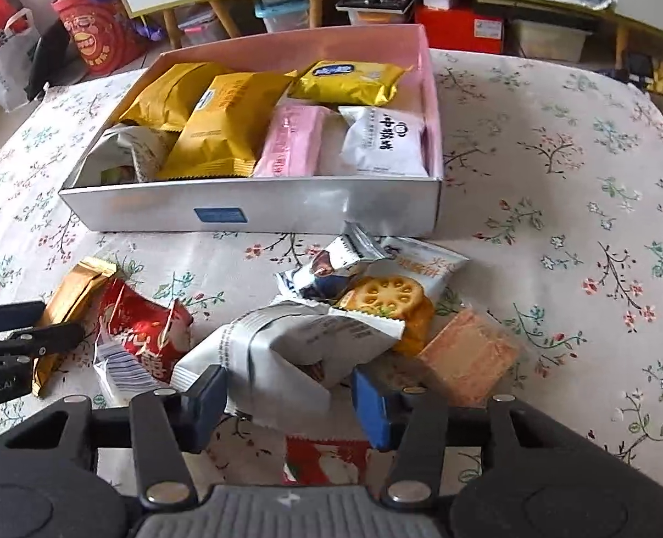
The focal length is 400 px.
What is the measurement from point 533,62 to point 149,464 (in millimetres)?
421

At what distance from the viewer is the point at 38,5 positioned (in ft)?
3.50

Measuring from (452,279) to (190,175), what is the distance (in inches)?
6.81

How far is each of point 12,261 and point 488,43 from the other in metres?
1.04

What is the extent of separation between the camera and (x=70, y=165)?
0.33m

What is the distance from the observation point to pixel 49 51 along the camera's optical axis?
105.0 centimetres

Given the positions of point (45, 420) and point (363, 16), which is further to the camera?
point (363, 16)

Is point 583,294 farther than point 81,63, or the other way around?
point 81,63

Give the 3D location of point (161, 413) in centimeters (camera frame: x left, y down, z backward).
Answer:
(3.7, 3.2, -8.0)

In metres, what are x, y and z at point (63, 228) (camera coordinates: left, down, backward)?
(0.213, -0.035, -0.277)

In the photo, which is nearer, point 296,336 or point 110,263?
point 296,336

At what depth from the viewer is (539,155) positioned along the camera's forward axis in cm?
25.5

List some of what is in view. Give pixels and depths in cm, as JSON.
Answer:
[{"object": "orange wafer", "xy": [468, 356], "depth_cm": 16.5}, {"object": "white snack pack", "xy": [292, 349], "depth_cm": 12.6}, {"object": "gold bar", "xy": [72, 301], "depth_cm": 21.2}, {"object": "lotus-root chip pack", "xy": [389, 293], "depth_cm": 19.0}]

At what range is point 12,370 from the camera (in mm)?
137

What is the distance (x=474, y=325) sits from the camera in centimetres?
17.3

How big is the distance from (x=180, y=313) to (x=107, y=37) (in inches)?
51.91

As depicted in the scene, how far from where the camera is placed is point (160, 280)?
9.14 inches

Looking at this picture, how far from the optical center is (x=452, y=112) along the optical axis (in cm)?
28.7
